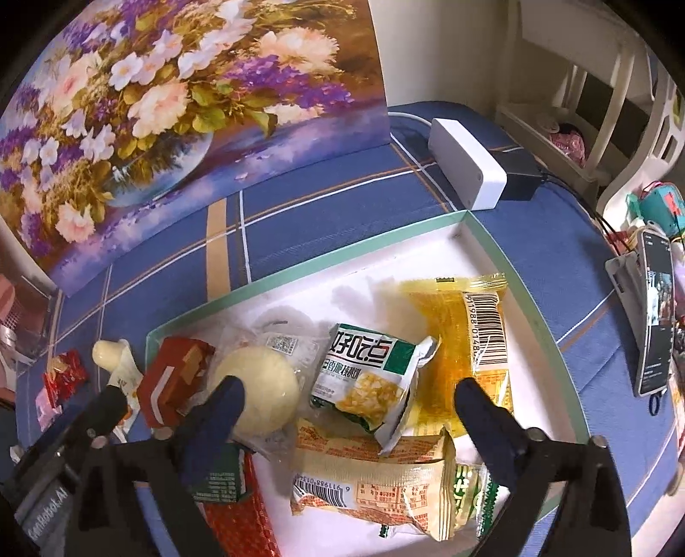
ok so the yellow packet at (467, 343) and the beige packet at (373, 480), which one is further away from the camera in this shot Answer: The yellow packet
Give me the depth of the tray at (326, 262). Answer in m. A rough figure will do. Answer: 0.19 metres
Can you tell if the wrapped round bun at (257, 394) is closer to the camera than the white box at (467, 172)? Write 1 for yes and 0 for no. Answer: 1
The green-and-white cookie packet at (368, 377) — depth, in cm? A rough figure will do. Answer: 13 centimetres
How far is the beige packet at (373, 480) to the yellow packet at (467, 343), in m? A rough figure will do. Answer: 0.08 metres
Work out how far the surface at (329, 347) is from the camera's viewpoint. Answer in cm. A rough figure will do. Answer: 16 centimetres
